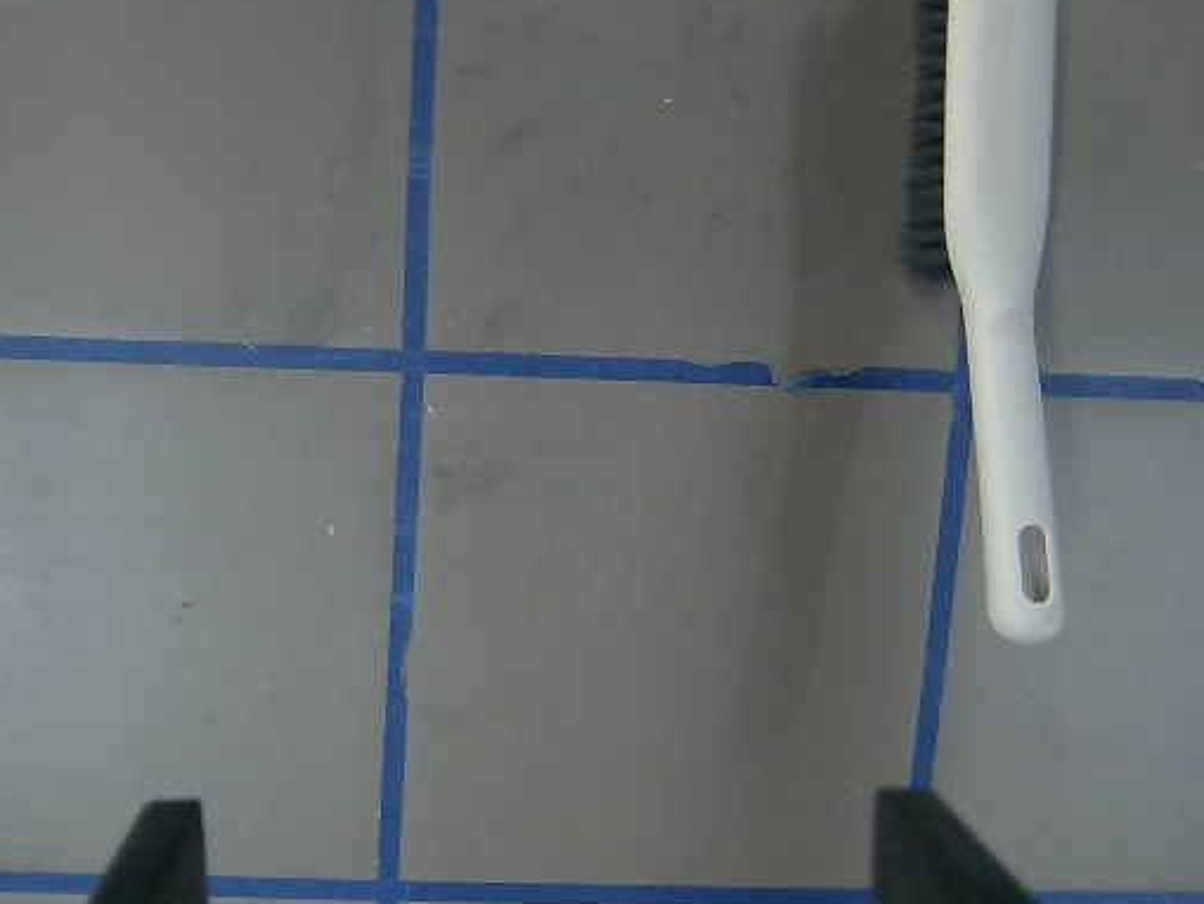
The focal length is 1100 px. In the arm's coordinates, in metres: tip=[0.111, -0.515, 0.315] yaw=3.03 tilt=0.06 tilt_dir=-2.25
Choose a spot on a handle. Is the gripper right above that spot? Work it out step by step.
Handle: pixel (1023, 573)
Where the gripper would land: (464, 521)
Error right in the image ≈ 0.209 m
Error up in the image ≈ -0.016 m
Image right, in the arm's axes = (cos(yaw), sin(yaw)) = (cos(3.03), sin(3.03)) = (-0.994, 0.111)
Image up, in the arm's axes = (-sin(yaw), cos(yaw)) = (-0.111, -0.994)
Move = error right · image right + error up · image up = 0.209 · (-0.994, 0.111) + (-0.016) · (-0.111, -0.994) = (-0.206, 0.039) m
Goal = tip + move = (0.111, -0.515) + (-0.206, 0.039) = (-0.095, -0.476) m
Length of the move = √((-0.206)² + 0.039²) = 0.210 m
Lined up (within 0.02 m)? 0.210 ≥ 0.02, so no
